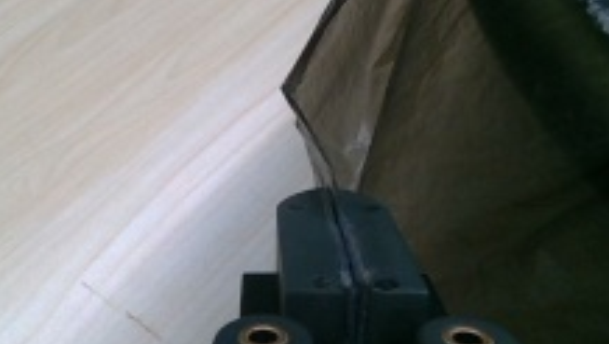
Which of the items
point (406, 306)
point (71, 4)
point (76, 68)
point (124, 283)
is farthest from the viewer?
point (71, 4)

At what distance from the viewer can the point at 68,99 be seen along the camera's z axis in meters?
0.335

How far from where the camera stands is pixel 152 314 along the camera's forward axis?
0.857 feet

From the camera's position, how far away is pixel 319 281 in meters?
0.085

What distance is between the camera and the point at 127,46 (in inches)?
14.41

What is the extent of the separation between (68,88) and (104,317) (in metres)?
0.146

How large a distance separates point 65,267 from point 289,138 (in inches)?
5.26

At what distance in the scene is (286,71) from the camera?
1.198 feet

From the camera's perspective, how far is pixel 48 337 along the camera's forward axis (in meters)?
0.250

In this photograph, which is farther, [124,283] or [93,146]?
[93,146]

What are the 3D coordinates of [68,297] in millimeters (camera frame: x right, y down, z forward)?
(-105, 56, 262)

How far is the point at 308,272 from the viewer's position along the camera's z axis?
8.6 cm

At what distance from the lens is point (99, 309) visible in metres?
0.261

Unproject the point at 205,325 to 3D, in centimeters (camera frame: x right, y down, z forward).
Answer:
(-4.4, 6.7, 26.0)

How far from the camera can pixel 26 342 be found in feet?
0.813

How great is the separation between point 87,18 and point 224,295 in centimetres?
21.3

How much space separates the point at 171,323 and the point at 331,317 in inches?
7.65

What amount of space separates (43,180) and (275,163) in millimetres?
118

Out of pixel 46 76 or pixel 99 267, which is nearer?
pixel 99 267

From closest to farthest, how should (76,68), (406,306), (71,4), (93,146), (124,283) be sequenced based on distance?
(406,306) → (124,283) → (93,146) → (76,68) → (71,4)

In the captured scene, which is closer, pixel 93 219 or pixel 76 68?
pixel 93 219

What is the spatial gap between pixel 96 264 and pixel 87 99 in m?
0.107

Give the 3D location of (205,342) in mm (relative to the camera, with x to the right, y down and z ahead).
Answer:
(-43, 73, 255)
